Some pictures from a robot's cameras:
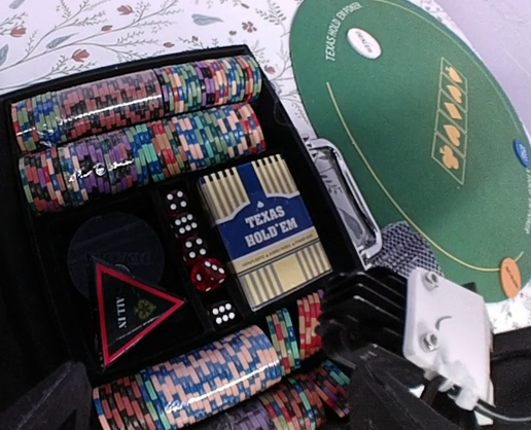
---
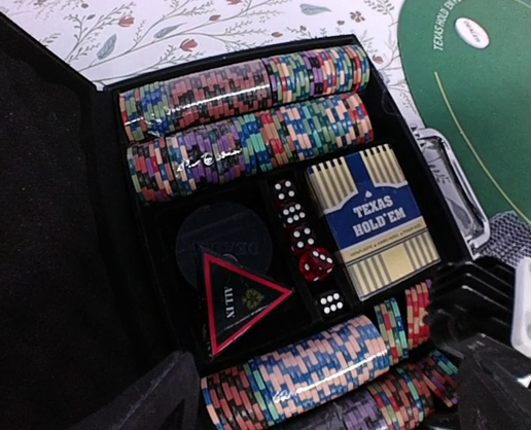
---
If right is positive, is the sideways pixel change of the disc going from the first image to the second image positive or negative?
Positive.

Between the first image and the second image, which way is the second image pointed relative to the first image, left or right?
Left.

